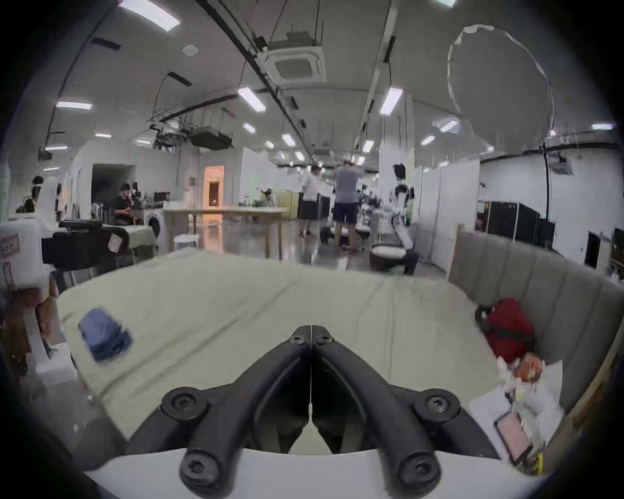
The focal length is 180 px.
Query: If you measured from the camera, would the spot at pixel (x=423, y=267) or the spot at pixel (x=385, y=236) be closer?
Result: spot at pixel (x=423, y=267)
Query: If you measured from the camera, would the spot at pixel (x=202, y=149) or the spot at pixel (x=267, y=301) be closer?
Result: spot at pixel (x=267, y=301)
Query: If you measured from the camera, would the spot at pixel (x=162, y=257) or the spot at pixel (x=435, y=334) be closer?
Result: spot at pixel (x=435, y=334)
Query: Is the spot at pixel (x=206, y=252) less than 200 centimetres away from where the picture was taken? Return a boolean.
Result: True
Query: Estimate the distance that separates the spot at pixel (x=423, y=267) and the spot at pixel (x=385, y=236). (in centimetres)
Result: 210
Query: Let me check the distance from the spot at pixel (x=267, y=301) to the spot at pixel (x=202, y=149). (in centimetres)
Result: 877
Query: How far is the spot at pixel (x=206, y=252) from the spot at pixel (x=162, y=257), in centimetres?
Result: 35
